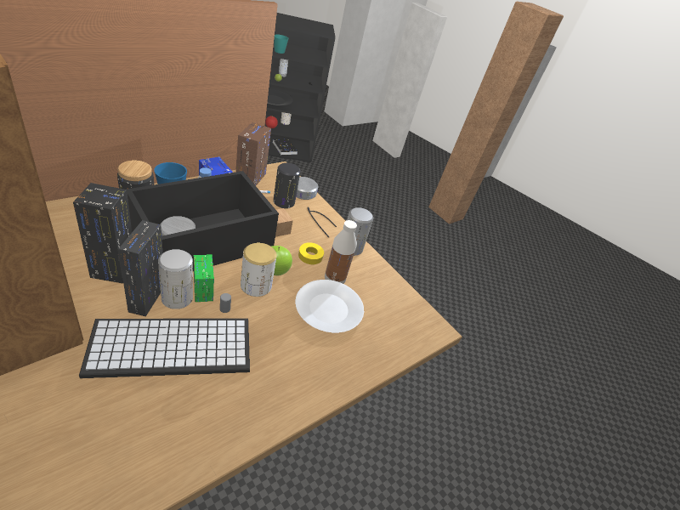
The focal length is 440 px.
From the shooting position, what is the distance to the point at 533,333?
2170 millimetres

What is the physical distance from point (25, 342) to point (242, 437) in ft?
1.34

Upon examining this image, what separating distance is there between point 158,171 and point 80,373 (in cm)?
59.8

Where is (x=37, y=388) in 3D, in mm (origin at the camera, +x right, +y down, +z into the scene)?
(-526, 233, 758)

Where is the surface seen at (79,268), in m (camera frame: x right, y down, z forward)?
(-0.582, 0.029, 0.972)

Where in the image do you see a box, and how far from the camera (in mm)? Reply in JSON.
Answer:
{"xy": [253, 151], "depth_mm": 1260}

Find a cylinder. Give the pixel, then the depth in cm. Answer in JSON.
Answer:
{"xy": [225, 303], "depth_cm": 94.3}

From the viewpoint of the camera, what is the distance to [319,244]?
1.21 m

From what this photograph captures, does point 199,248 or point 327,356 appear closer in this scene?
point 327,356

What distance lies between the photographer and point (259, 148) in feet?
4.16

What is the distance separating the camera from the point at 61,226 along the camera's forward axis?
1055 millimetres

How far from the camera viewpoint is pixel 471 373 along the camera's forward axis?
74.78 inches

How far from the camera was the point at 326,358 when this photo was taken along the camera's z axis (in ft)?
3.06

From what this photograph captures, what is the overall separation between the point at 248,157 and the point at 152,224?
0.48 metres

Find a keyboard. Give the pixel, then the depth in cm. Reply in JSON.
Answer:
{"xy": [166, 348], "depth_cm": 85.4}

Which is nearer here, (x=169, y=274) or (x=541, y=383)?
(x=169, y=274)

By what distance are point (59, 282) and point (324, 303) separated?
0.54 metres

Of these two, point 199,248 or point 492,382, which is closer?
point 199,248

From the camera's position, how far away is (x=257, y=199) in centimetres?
112.7

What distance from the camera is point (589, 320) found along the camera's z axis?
7.666 ft

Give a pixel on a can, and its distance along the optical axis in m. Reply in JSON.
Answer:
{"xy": [307, 189], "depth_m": 1.341}
